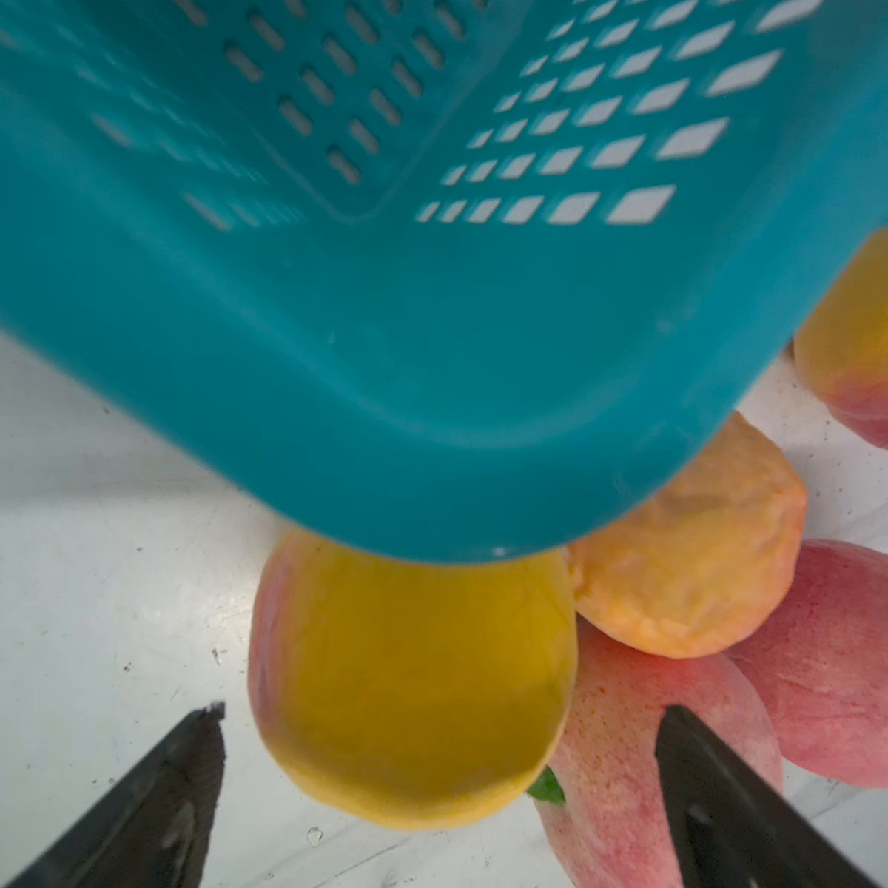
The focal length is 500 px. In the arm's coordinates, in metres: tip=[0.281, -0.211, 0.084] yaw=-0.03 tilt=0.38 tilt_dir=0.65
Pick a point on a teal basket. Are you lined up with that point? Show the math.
Teal basket: pixel (559, 164)
Where the gripper would land: (428, 728)
Offset right in the image ~ 0.027 m
Offset up in the image ~ 0.096 m
Image right, in the arm's axes = (cos(yaw), sin(yaw)) = (cos(-0.03), sin(-0.03)) = (1.000, -0.030)
Image up, in the arm's axes = (-sin(yaw), cos(yaw)) = (0.030, 1.000)
Move = offset right * image right + offset up * image up = 0.027 * (1.000, -0.030) + 0.096 * (0.030, 1.000) = (0.030, 0.095) m
Goal = tip + move = (0.281, -0.211) + (0.030, 0.095) = (0.311, -0.116) m
Distance to move = sqrt(0.030**2 + 0.095**2) = 0.100 m
Lined up (within 0.02 m)? 0.100 >= 0.02, so no
